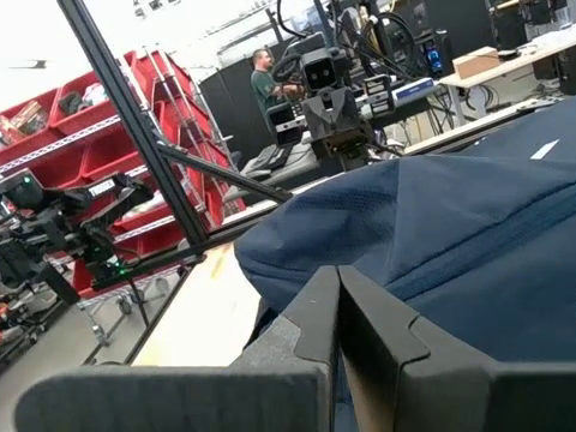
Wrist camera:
If you stretched a string from the spot at pixel <534, 299> straight to the spot at pixel <360, 354>, how long would it be? Reply in plain English.
Approximately 15.9 cm.
Please report the distance between the lens and the spot at pixel <381, 306>. Reply in plain English.
About 7.7 cm.
Is the spot at pixel <555, 234> nearer to the point the photo was taken from than the spot at pixel <360, 354>?
no
is the spot at pixel <21, 47> behind the spot at pixel <534, 299> depth-wise
yes
Depth reading at the spot at pixel <233, 289>? Reply in plain English.
60.4 cm, roughly.
Kindly provide the distance between the spot at pixel <381, 306> and the spot at pixel <555, 234>. Reply in plain English.
17.5 cm or so.
How far off is the spot at pixel <21, 47> from the spot at pixel <394, 299>? Reply in plain English.
It comes to 543.4 cm.
